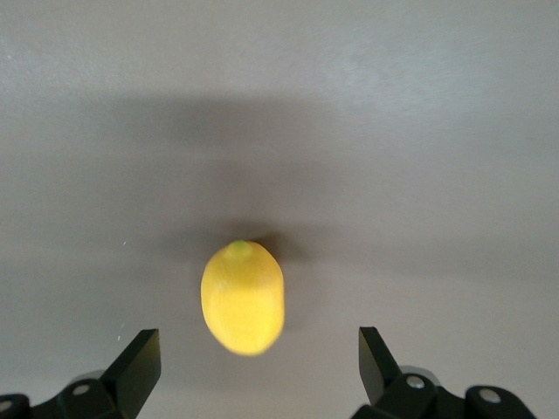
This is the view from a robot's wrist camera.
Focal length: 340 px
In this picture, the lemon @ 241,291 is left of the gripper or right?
left
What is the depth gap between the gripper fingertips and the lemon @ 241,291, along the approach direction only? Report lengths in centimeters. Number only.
6.3
